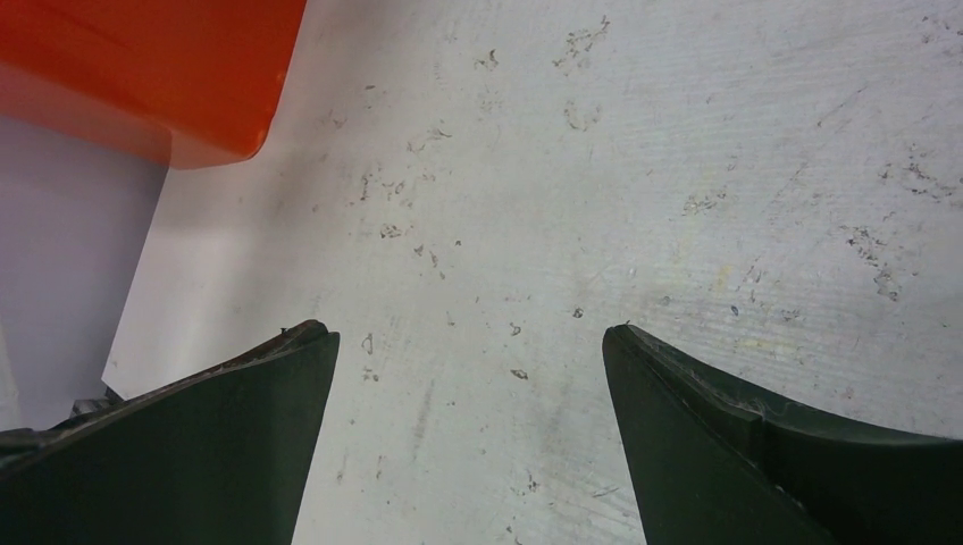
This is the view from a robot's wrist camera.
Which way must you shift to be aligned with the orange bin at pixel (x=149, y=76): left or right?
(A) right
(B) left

B

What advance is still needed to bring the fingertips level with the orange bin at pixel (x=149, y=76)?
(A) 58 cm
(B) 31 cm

B

